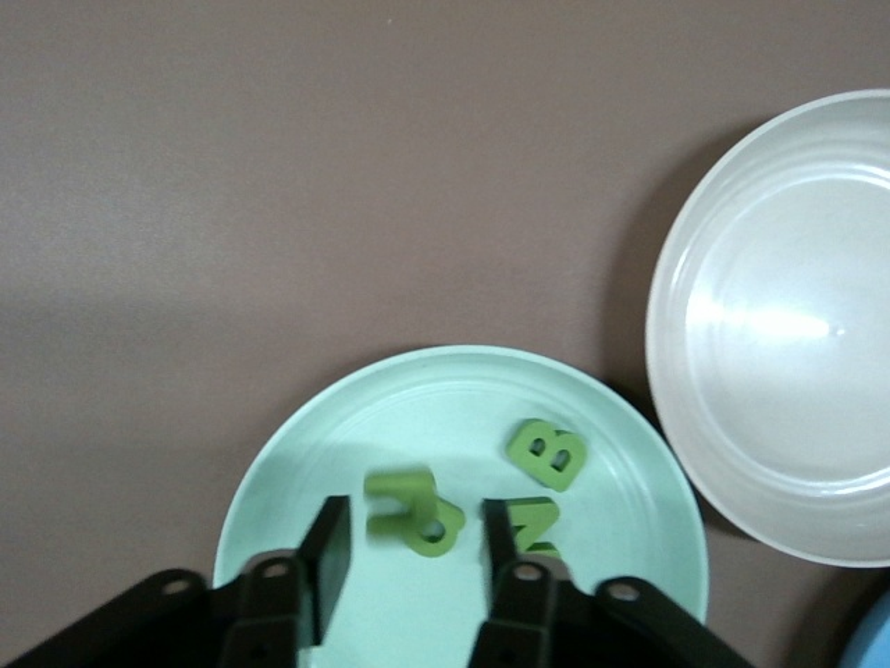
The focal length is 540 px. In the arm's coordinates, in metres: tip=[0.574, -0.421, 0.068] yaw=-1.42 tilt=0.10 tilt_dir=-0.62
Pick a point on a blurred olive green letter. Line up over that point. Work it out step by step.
Blurred olive green letter: pixel (413, 508)
Where the gripper would land: (414, 484)
Offset right in the image ~ -0.001 m
Offset up in the image ~ -0.010 m
Image right, in the arm's axes = (cos(yaw), sin(yaw)) = (cos(-1.42), sin(-1.42)) = (0.150, -0.989)
Image up, in the arm's axes = (-sin(yaw), cos(yaw)) = (0.989, 0.150)
Move = offset right * image right + offset up * image up = -0.001 * (0.150, -0.989) + (-0.010) * (0.989, 0.150) = (-0.010, -0.001) m
New position = tip + move = (0.574, -0.421) + (-0.010, -0.001) = (0.564, -0.422) m
Distance to move = sqrt((-0.010)**2 + (-0.001)**2) = 0.010 m
Lined up already (within 0.02 m)? 0.010 < 0.02, so yes
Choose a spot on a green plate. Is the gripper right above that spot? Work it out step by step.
Green plate: pixel (348, 446)
Where the gripper would land: (414, 484)
Offset right in the image ~ -0.028 m
Offset up in the image ~ 0.017 m
Image right, in the arm's axes = (cos(yaw), sin(yaw)) = (cos(-1.42), sin(-1.42)) = (0.150, -0.989)
Image up, in the arm's axes = (-sin(yaw), cos(yaw)) = (0.989, 0.150)
Move = offset right * image right + offset up * image up = -0.028 * (0.150, -0.989) + 0.017 * (0.989, 0.150) = (0.013, 0.030) m
New position = tip + move = (0.574, -0.421) + (0.013, 0.030) = (0.587, -0.391) m
Distance to move = sqrt(0.013**2 + 0.030**2) = 0.033 m
Lined up (within 0.02 m)? 0.033 >= 0.02, so no
